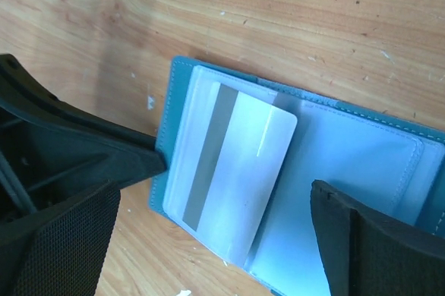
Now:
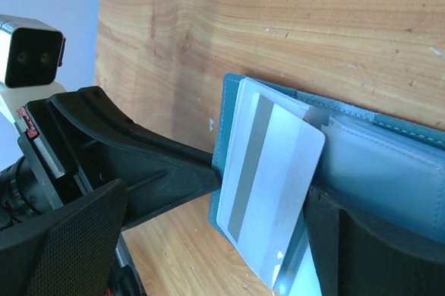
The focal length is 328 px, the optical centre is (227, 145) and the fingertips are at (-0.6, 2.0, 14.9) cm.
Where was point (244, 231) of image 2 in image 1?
[206, 219]
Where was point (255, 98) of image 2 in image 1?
[215, 86]
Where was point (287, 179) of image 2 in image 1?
[256, 164]
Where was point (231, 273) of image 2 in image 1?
[175, 249]
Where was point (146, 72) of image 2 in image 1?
[54, 39]
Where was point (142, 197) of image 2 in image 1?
[75, 182]
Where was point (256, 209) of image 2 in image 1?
[220, 197]
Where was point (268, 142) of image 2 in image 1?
[232, 129]
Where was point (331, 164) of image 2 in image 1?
[300, 143]
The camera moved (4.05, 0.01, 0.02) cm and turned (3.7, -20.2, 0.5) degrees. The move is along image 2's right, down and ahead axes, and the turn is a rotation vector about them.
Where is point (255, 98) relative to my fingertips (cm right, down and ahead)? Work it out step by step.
Match in image 1: (215, 86)
Lens distortion: small
Without the rotation = (215, 86) rotated by (-3.7, 20.2, -0.5) degrees = (333, 105)
Shift in x = 333 - 255 = 78 px
Pixels from centre = 333 - 227 = 106 px
Depth = (focal length * move right - pixels from centre * move ahead) / shift = (328 * 4.05 - 106 * 0.02) / 78 = (1328.4 - 2.12) / 78 = 1326.28 / 78 = 17.0 cm
Right of the camera = (x - centre x) * depth / focal length = (255 - 227) * 17.0 / 328 = 1.5 cm
Down from the camera = (y - centre y) * depth / focal length = (98 - 145) * 17.0 / 328 = -2.4 cm
From the fingertips = (right, down, depth) - fingertips = (1.5, -2.4, 17.0) - (-0.6, 2.0, 14.9) = (2.1, -4.4, 2.1) cm
Between the fingers? no
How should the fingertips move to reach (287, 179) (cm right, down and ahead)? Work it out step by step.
Match in image 1: (256, 164)
Lens distortion: small
Without the rotation = (256, 164) rotated by (-3.7, 20.2, -0.5) degrees = (383, 188)
Shift in x = 383 - 287 = 96 px
Pixels from centre = 383 - 227 = 156 px
Depth = (focal length * move right - pixels from centre * move ahead) / shift = (328 * 4.05 - 156 * 0.02) / 96 = (1328.4 - 3.12) / 96 = 1325.28 / 96 = 13.8 cm
Right of the camera = (x - centre x) * depth / focal length = (287 - 227) * 13.8 / 328 = 2.5 cm
Down from the camera = (y - centre y) * depth / focal length = (179 - 145) * 13.8 / 328 = 1.4 cm
From the fingertips = (right, down, depth) - fingertips = (2.5, 1.4, 13.8) - (-0.6, 2.0, 14.9) = (3.1, -0.6, -1.1) cm
Between the fingers? maybe
